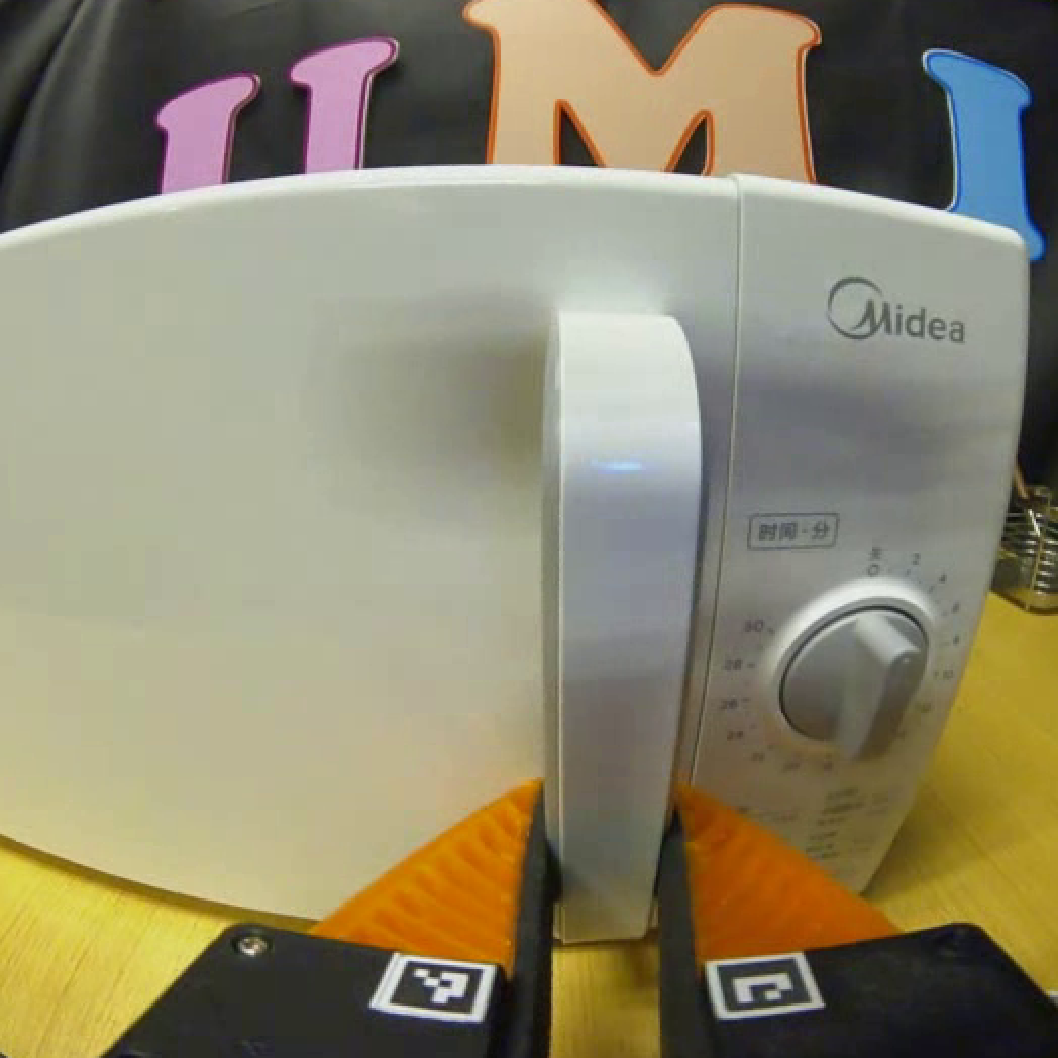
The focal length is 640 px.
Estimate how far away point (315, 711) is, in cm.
12.3
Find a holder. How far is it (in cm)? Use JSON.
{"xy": [1052, 544], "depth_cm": 44.2}
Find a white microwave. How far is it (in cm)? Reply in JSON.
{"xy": [215, 523], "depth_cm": 10.9}
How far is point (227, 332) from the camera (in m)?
0.098
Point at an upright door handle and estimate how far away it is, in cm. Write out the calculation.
Pixel: (622, 584)
Opposite edges: (543, 625), (689, 626)
Apparent span = √((689 − 543)² + (626 − 625)²) = 146 px
Physical span ≈ 2.0 cm
Depth = focal length × physical span ÷ apparent span = 640 × 2.0 ÷ 146 = 8.8 cm
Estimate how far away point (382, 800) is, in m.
0.133
